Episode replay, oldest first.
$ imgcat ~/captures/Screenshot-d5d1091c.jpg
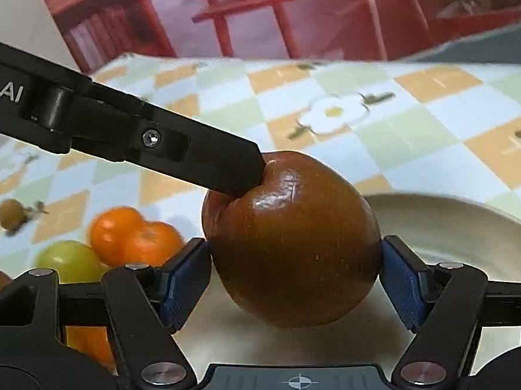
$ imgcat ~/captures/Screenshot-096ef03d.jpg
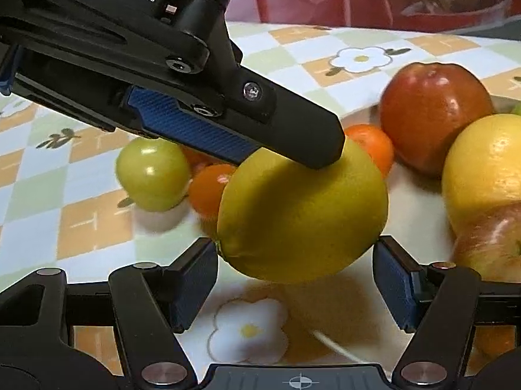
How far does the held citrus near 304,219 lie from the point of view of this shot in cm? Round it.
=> Estimated at 13 centimetres.
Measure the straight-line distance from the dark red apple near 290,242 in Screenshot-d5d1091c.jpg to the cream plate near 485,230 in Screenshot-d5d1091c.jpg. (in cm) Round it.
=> Around 10 centimetres, point to point.
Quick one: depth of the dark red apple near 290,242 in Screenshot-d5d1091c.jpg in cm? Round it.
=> Around 12 centimetres.
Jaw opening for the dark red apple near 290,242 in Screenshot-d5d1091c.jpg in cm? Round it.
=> 5 centimetres
